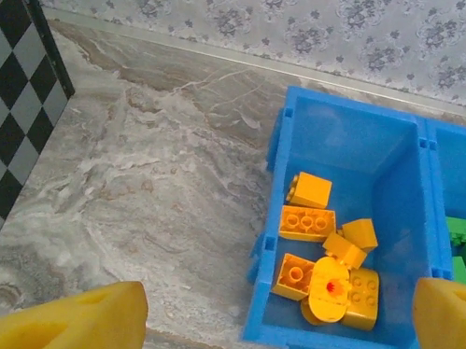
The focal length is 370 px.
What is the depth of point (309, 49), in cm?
55.2
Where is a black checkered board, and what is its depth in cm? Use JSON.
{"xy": [19, 99], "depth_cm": 35.3}
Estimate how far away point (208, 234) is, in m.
0.401
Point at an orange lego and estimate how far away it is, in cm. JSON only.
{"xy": [303, 223], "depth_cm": 39.9}
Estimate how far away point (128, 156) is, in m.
0.431
